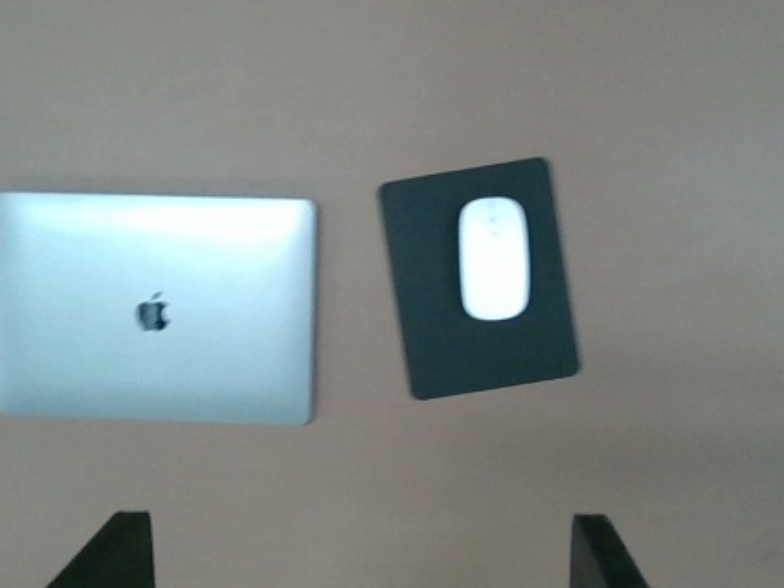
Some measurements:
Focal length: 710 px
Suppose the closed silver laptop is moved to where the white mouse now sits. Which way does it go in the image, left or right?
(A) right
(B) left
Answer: (A) right
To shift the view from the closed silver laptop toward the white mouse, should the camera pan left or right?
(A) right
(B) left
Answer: (A) right
